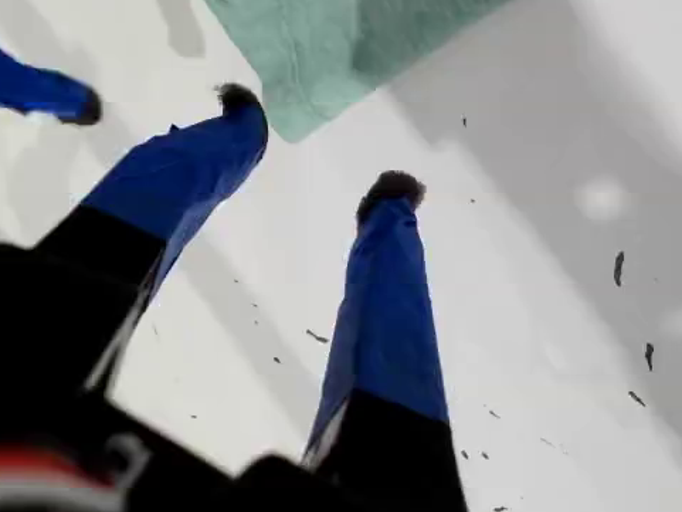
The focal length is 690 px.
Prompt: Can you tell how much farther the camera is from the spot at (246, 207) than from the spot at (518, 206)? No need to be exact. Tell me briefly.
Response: Approximately 3 inches.

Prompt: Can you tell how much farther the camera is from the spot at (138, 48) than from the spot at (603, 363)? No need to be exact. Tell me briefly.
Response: Approximately 2 inches.

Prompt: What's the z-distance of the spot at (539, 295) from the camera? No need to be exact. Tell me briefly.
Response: Around 9 inches.

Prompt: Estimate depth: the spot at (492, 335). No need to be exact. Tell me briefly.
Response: 10 inches, roughly.

